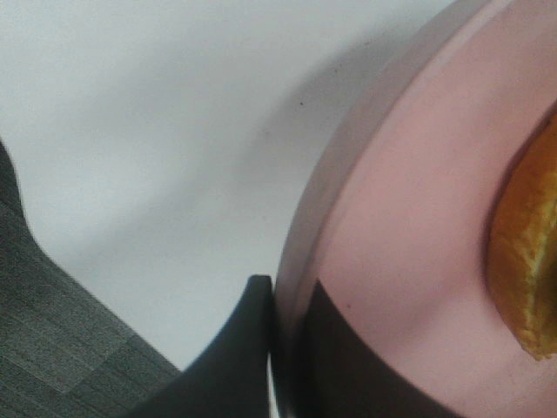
Is the surface at (84, 164) or the burger at (526, 262) the nearer one? Answer: the burger at (526, 262)
Is the surface at (86, 37) or the surface at (246, 317) the nearer one? Answer: the surface at (246, 317)
Is the surface at (191, 326) or the surface at (423, 286) the nearer one? Answer: the surface at (423, 286)
Is the surface at (321, 353) or the surface at (57, 337) the nearer one? Answer: the surface at (321, 353)
